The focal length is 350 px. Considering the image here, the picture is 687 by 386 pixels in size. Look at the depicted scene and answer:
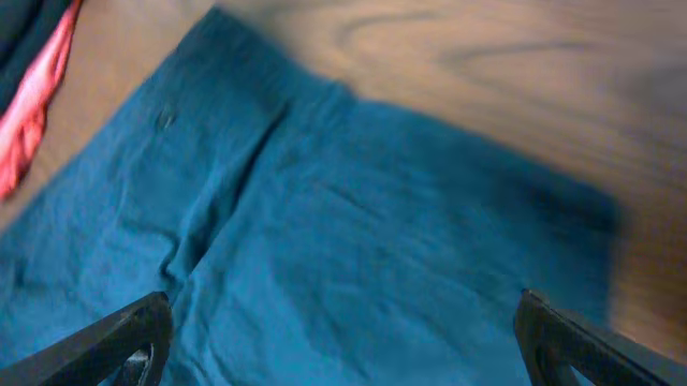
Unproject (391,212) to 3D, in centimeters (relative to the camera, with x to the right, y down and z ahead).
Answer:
(3.9, 1.6, 26.6)

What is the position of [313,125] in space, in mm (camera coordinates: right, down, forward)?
(-23, -57, 301)

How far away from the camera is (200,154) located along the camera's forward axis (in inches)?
12.39

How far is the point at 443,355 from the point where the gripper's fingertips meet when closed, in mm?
170

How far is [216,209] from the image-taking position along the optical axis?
297 mm

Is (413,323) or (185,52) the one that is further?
(185,52)

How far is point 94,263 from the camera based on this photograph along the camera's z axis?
319 millimetres

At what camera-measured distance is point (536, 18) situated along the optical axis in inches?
11.09

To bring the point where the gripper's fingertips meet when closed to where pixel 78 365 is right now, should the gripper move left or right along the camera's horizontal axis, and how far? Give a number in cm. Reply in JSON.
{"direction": "left", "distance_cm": 4.9}

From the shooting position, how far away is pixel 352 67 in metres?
0.31

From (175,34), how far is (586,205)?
415mm

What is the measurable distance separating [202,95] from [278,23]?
0.10 metres

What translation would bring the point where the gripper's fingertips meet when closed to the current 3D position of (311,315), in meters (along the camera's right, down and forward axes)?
(-0.021, 0.057, 0.162)

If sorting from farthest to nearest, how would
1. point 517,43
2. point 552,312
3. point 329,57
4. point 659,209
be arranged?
point 329,57
point 517,43
point 659,209
point 552,312

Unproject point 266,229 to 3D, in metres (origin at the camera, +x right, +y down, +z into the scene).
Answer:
(-0.060, 0.032, 0.286)

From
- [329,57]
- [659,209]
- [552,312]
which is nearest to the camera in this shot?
[552,312]

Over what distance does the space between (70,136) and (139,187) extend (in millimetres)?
121

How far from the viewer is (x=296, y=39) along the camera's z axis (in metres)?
0.33

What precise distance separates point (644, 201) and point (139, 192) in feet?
1.33

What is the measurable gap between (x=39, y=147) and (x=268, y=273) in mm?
314

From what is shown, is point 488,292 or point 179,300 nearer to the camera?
point 488,292

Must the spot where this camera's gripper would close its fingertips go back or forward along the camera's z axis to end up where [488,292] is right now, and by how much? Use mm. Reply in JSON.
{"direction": "forward", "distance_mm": 140}

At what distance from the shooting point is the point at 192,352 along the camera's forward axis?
0.27 m

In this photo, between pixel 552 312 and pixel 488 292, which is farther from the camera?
pixel 488 292

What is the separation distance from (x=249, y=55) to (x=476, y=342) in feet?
1.01

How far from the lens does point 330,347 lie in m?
0.25

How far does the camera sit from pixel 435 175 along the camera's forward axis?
266mm
